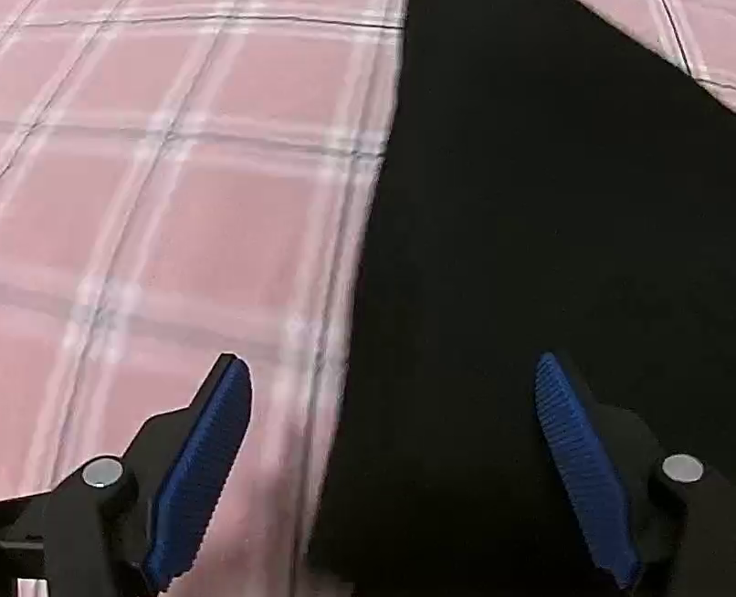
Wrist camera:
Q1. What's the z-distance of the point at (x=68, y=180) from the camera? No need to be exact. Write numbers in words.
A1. twenty-one centimetres

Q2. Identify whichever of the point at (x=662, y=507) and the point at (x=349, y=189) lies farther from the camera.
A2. the point at (x=349, y=189)

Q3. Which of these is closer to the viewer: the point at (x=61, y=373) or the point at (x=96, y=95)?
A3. the point at (x=61, y=373)

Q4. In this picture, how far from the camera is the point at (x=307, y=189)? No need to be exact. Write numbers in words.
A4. twenty-one centimetres

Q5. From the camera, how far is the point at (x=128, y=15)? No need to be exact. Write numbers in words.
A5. twenty-seven centimetres

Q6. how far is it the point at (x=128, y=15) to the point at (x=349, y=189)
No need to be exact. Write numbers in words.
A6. nineteen centimetres

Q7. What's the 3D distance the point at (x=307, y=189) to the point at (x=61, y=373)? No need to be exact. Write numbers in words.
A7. eleven centimetres

